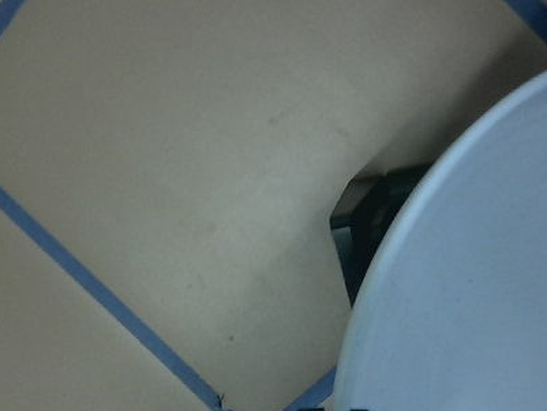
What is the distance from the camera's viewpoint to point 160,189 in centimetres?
30.3

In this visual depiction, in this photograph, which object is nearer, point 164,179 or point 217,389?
point 164,179

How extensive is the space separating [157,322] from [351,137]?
0.135m

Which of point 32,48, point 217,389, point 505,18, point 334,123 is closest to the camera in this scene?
point 505,18

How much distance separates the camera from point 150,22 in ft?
0.938

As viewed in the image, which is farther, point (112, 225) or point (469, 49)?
point (112, 225)

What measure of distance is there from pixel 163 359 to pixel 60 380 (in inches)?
2.42

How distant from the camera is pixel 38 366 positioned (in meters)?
0.340

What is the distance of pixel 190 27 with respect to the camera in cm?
28.3

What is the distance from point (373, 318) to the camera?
0.192m

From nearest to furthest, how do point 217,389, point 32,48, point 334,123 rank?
point 334,123 → point 32,48 → point 217,389

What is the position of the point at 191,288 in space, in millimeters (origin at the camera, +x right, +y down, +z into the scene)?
(-40, 41, 311)

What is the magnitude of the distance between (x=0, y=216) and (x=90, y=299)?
0.062 meters

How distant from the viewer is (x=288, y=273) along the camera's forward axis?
29.9 centimetres

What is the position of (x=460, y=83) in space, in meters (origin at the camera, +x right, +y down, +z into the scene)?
(0.078, -0.051, 0.265)

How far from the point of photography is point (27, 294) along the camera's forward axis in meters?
0.331

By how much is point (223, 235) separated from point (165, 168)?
42 millimetres

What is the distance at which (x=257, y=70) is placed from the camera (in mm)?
281

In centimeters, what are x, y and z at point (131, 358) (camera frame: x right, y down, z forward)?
(-7.4, 7.9, 32.7)

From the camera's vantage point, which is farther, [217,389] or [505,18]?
[217,389]

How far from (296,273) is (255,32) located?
0.111m

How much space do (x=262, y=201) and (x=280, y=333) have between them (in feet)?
0.218

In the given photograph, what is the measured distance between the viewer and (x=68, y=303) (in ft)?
1.074
